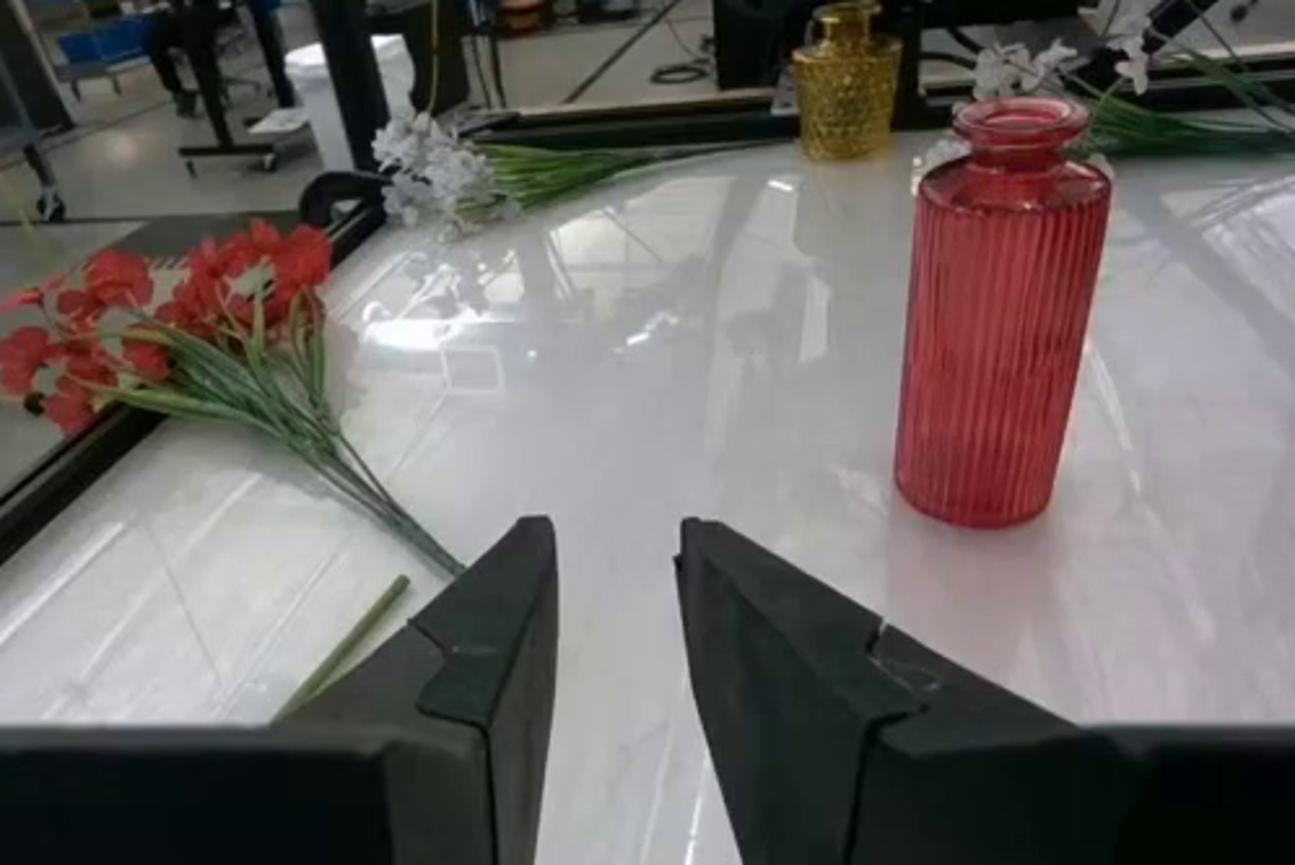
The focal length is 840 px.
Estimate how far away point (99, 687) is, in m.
0.288
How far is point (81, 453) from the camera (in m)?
0.400
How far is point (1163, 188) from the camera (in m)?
0.490
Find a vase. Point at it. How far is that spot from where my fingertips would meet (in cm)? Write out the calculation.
Where the fingertips would meet: pixel (622, 552), depth ≈ 11.0 cm
Vase: pixel (1013, 203), depth ≈ 23.3 cm
Ahead = object depth − fingertip depth = 23.3 − 11.0 = 12.3 cm
Right of the fingertips ≈ 12.1 cm
Down from the fingertips ≈ -7.5 cm
Distance = √(ahead² + right² + down²) = √(12.3² + 12.1² + (-7.5)²) = 18.8 cm
